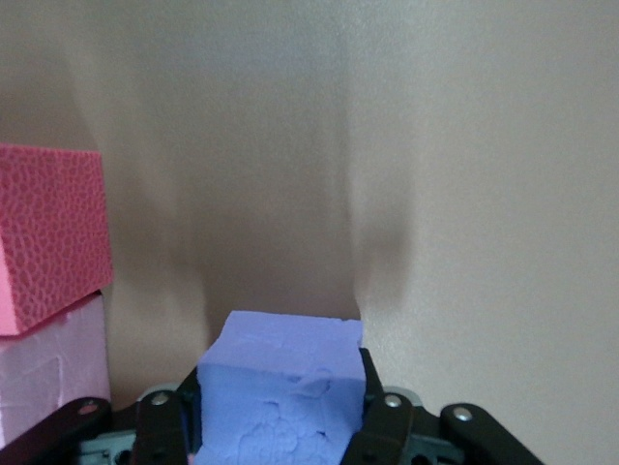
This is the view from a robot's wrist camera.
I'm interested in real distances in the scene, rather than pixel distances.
Input: So how far is the spot at (418, 346) from the spot at (266, 377)?
Output: 3.5 inches
Input: Distance of the spot at (303, 342) from the lens?
Output: 5.5 inches
Input: Please give distance of the spot at (170, 264) from the spot at (229, 183).
Output: 1.9 inches
Input: Find the depth of the spot at (229, 183).
Output: 6.6 inches
